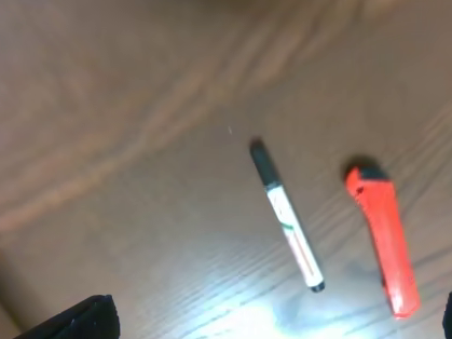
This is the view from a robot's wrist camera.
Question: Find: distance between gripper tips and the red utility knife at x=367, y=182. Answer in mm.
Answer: 227 mm.

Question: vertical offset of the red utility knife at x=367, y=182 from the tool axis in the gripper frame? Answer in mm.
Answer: Down: 47 mm.

